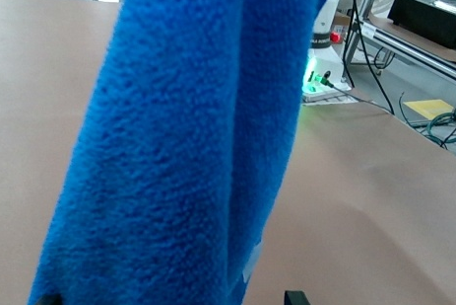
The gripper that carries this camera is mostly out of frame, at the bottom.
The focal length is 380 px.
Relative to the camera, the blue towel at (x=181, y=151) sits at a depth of 12.2 centimeters.
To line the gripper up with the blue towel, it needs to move 0.5 centimeters to the right.
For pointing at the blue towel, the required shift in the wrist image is up.
